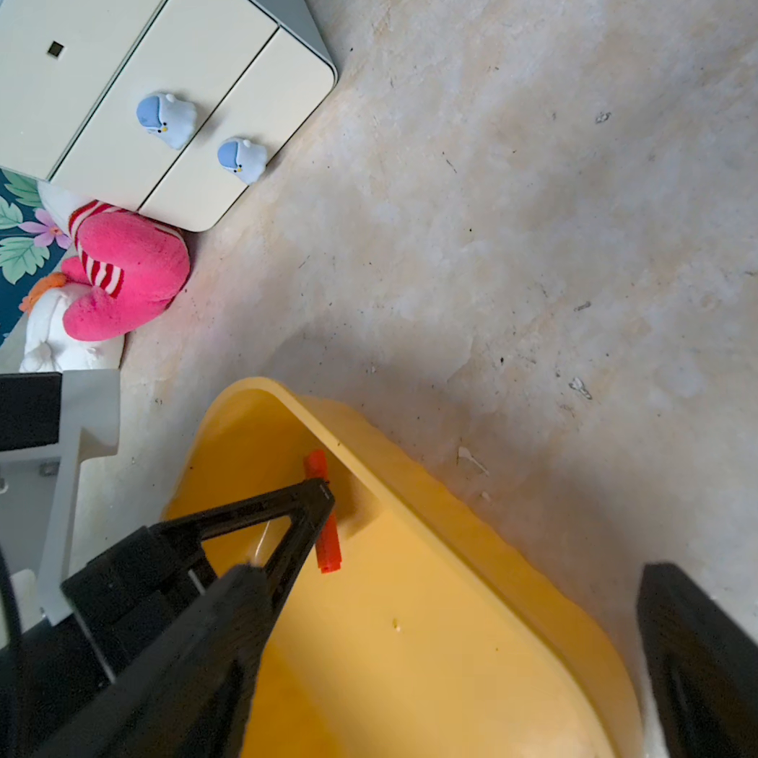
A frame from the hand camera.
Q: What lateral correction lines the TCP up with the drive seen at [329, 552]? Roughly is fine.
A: Roughly 53 mm left for the drive seen at [329, 552].
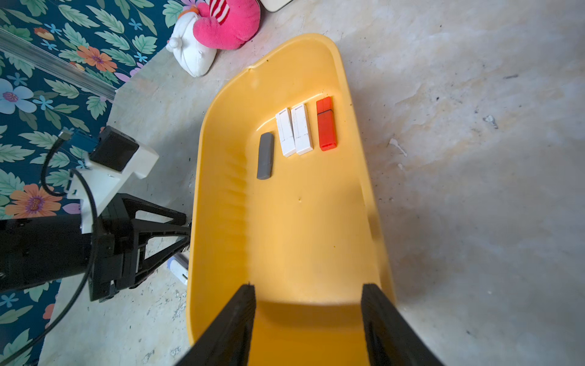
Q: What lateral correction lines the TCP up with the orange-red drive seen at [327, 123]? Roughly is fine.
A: Roughly 26 mm right for the orange-red drive seen at [327, 123].
